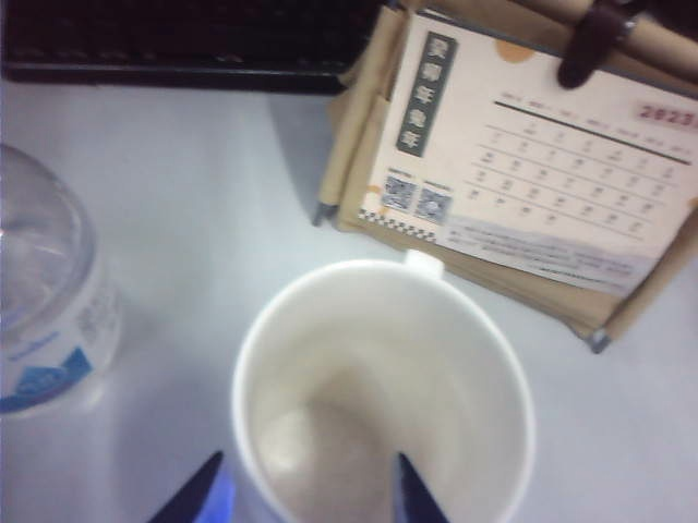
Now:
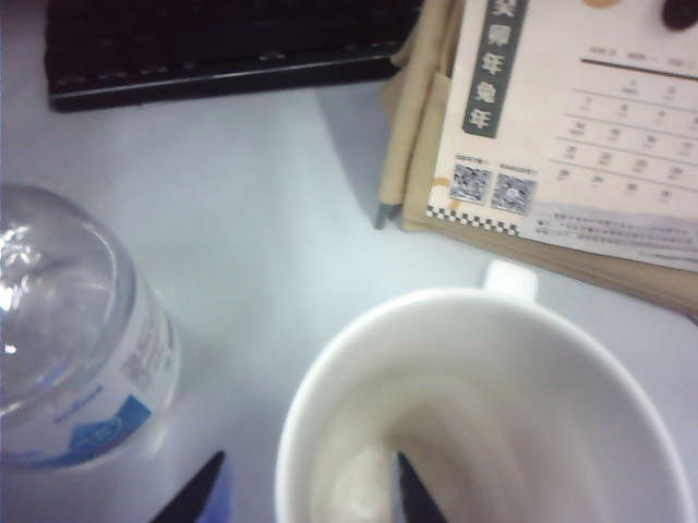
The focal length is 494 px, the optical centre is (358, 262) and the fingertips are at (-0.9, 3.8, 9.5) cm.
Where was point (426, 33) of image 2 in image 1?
[372, 61]
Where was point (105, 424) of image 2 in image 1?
[51, 371]
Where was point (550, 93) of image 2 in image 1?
[468, 125]
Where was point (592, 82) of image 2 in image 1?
[502, 121]
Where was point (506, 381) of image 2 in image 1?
[413, 345]
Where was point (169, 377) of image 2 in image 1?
[111, 338]
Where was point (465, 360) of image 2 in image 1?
[382, 325]
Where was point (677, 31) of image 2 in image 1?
[568, 89]
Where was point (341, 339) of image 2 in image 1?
[282, 297]
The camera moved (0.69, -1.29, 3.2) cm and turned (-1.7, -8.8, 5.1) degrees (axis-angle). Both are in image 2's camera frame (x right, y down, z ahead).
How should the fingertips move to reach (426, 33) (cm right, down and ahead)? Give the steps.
Match in image 1: (372, 61)
Lens distortion: small
With the camera's turn undone = (372, 61) rotated by (1.7, 8.8, -5.1) degrees = (430, 37)
Disparity in x = 430 - 426 = 4 px, too small to triangulate
Estimated depth ~ 22.1 cm
Right of the camera = (x - centre x) * depth / focal length = (426 - 358) * 22.1 / 494 = 3.0 cm
Down from the camera = (y - centre y) * depth / focal length = (33 - 262) * 22.1 / 494 = -10.2 cm
From the fingertips = (right, down, depth) - fingertips = (3.0, -10.2, 22.1) - (-0.9, 3.8, 9.5) = (3.9, -14.0, 12.6) cm
Would the fingertips close on that exact spot? no
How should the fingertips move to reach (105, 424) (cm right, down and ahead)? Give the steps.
Match in image 1: (51, 371)
Lens distortion: small
With the camera's turn undone = (51, 371) rotated by (1.7, 8.8, -5.1) degrees = (158, 370)
Disparity in y = 370 - 424 = -54 px
Pixels from centre = 370 - 262 = 108 px
Depth = (focal length * move down - pixels from centre * move ahead) / disparity = (494 * (-1.29) - 108 * 3.2) / (-54) = (-637.26 - 345.6) / (-54) = -982.86 / (-54) = 18.2 cm
Right of the camera = (x - centre x) * depth / focal length = (105 - 358) * 18.2 / 494 = -9.3 cm
Down from the camera = (y - centre y) * depth / focal length = (424 - 262) * 18.2 / 494 = 6.0 cm
From the fingertips = (right, down, depth) - fingertips = (-9.3, 6.0, 18.2) - (-0.9, 3.8, 9.5) = (-8.4, 2.2, 8.7) cm
Would the fingertips close on that exact spot? no
